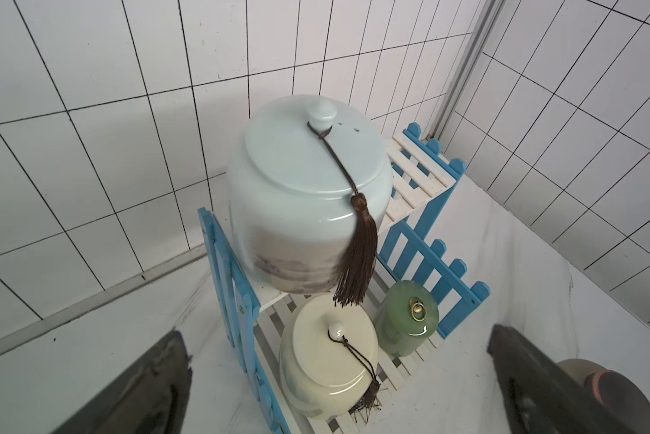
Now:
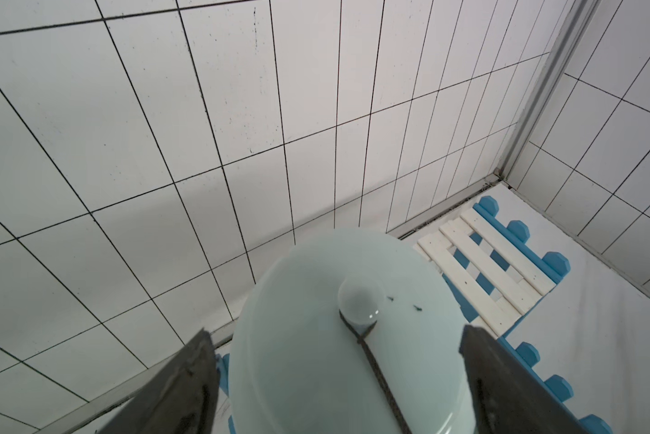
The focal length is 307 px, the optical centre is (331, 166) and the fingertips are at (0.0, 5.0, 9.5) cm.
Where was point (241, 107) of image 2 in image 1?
[213, 31]
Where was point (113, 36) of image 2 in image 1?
out of view
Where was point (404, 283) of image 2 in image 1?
[350, 118]
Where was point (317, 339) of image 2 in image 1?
[293, 138]
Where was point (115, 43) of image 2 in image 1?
out of view
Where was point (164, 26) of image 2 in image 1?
out of view
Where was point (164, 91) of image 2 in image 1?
[148, 2]
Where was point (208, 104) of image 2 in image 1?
[185, 23]
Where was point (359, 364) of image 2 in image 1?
[320, 148]
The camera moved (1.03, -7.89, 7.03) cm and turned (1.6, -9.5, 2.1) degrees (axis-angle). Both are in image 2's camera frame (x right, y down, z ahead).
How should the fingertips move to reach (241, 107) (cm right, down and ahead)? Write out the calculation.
Same point in image 1: (213, 31)
Lens distortion: small, but non-square pixels can throw off triangulation
Estimated depth ~ 31.9 cm
Right of the camera ~ -9.4 cm
Down from the camera ~ -5.8 cm
From the fingertips = (right, down, depth) - fingertips = (-9.4, -5.8, 31.9) - (0.0, 5.0, 9.5) = (-9.4, -10.8, 22.4) cm
Between the fingers? no
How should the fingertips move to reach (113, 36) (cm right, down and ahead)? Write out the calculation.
Same point in image 1: out of view, so can't triangulate
Estimated depth ~ 23.2 cm
Right of the camera ~ -16.6 cm
Down from the camera ~ -9.3 cm
From the fingertips = (right, down, depth) - fingertips = (-16.6, -9.3, 23.2) - (0.0, 5.0, 9.5) = (-16.6, -14.3, 13.7) cm
Between the fingers? no
